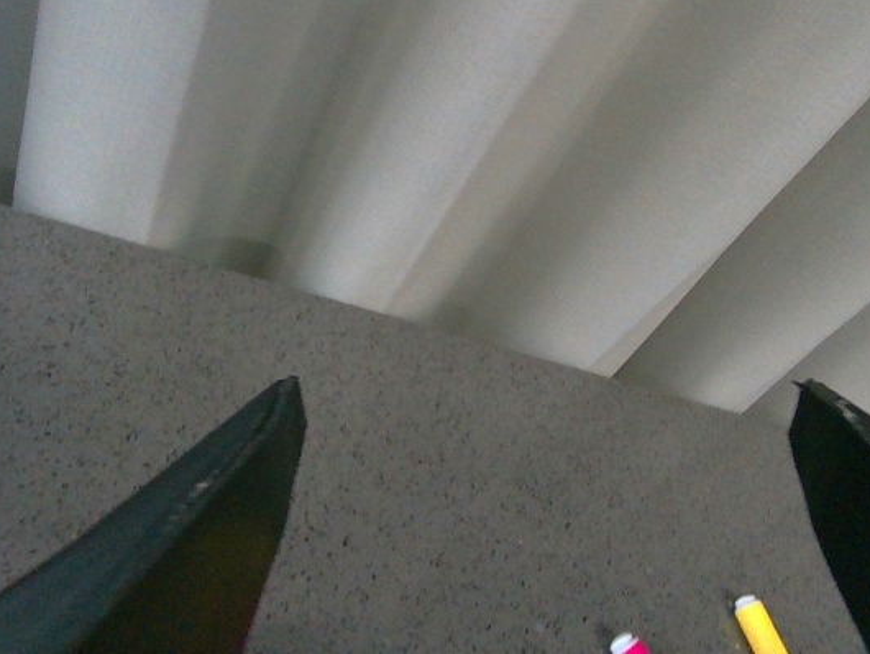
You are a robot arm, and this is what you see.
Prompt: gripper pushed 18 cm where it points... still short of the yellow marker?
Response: no

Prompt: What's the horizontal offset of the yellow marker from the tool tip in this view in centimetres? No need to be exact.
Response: It comes to 14 cm to the right.

